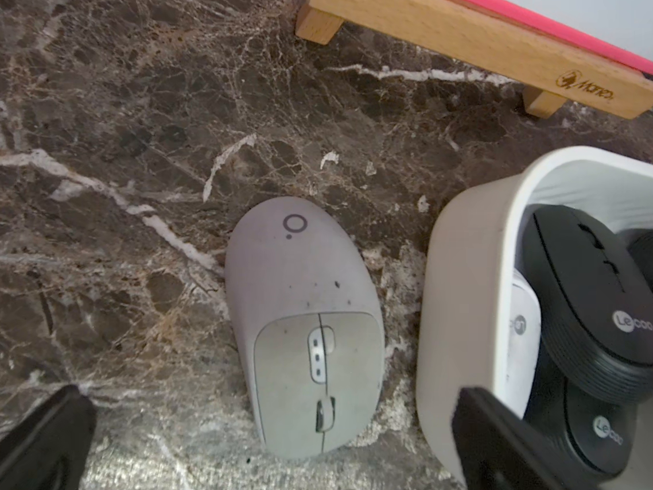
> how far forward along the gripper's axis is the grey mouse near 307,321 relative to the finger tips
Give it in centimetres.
Something like 5 centimetres.
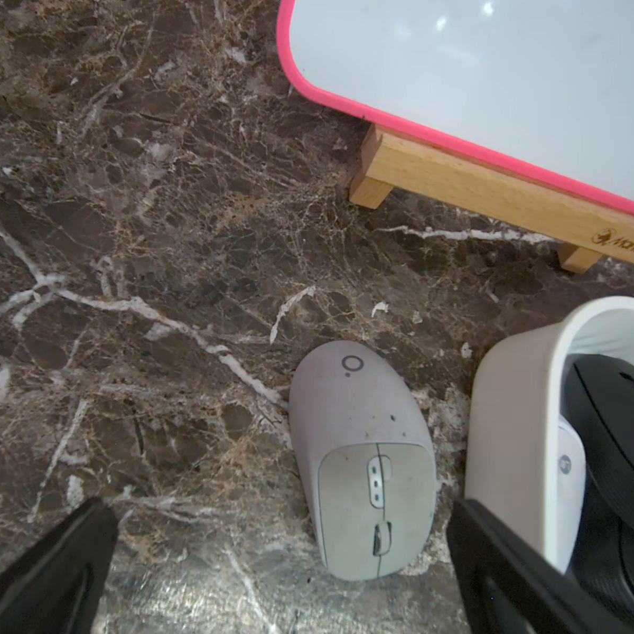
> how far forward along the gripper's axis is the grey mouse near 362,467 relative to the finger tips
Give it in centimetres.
Something like 5 centimetres.
